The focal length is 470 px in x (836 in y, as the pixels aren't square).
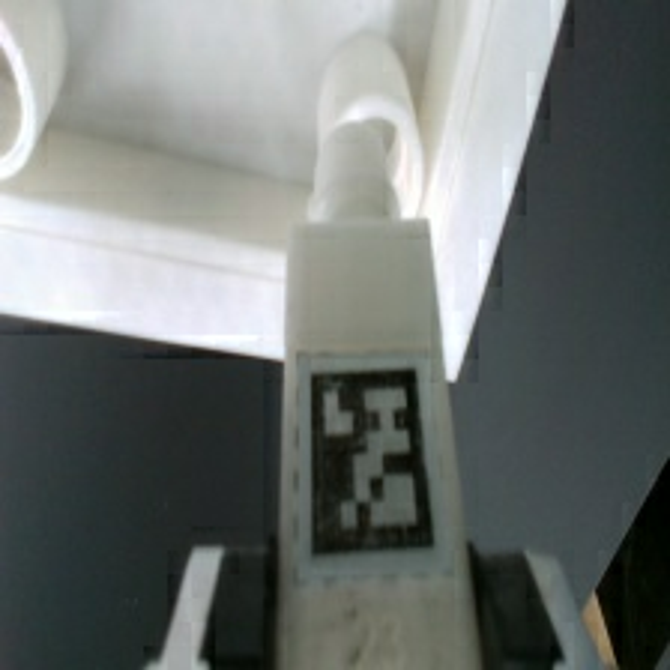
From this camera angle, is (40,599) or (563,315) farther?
(40,599)

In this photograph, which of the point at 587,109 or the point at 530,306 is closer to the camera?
the point at 587,109

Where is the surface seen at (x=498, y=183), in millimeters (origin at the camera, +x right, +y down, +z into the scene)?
(51, -26, 152)

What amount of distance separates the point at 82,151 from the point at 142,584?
0.160 metres

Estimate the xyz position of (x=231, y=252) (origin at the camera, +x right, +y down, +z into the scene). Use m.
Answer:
(-0.036, -0.014, 0.157)

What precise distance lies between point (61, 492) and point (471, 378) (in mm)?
202

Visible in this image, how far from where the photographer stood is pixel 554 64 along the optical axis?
0.167 meters

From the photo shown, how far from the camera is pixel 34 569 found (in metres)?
0.256

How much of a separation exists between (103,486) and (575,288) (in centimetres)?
22.8

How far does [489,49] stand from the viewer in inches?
5.30

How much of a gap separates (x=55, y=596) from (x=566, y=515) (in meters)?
0.292

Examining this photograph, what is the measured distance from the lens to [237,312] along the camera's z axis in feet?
0.537

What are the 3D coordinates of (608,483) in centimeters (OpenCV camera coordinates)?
(14.9, 4.8, 26.3)

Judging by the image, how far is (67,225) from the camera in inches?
5.89

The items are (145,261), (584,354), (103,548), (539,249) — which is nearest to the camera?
(145,261)

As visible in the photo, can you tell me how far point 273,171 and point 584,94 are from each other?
11.5 cm

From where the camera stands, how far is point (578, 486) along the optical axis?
0.860ft

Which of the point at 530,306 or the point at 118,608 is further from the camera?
the point at 118,608

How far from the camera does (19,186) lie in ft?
0.486

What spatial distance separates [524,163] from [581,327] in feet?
0.208

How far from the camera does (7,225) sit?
0.148 metres

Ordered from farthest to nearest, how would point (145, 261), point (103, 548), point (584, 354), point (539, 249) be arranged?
1. point (103, 548)
2. point (584, 354)
3. point (539, 249)
4. point (145, 261)

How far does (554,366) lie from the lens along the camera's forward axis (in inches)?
8.87
